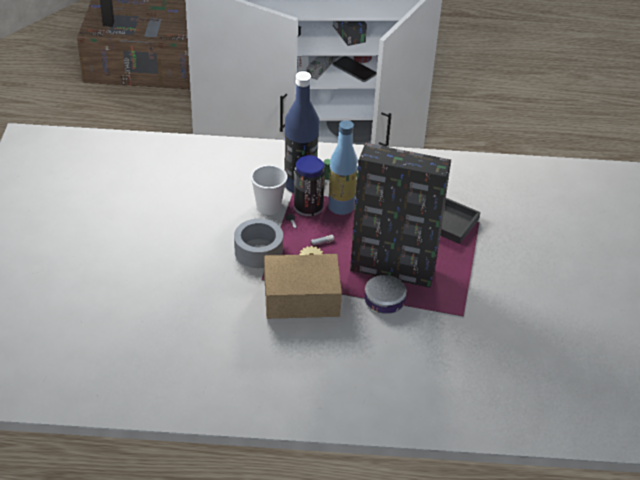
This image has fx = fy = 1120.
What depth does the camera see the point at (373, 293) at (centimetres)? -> Approximately 230 centimeters.
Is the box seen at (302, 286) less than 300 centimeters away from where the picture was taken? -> Yes.
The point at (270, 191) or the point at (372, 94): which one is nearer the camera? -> The point at (270, 191).
